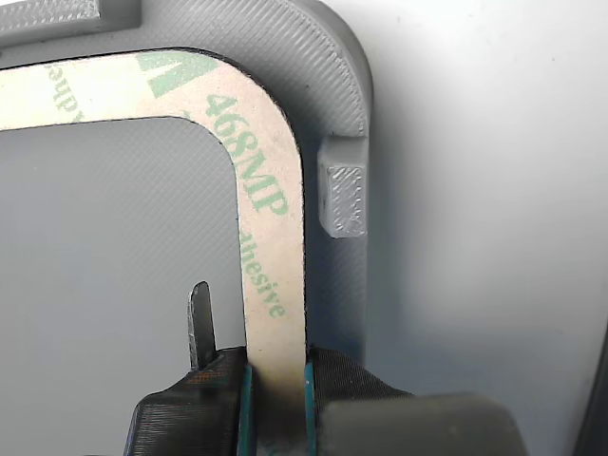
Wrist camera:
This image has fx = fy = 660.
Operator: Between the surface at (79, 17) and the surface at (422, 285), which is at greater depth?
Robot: surface at (422, 285)
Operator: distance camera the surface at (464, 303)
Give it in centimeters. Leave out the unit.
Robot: 19.2
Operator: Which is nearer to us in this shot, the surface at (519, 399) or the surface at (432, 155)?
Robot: surface at (432, 155)
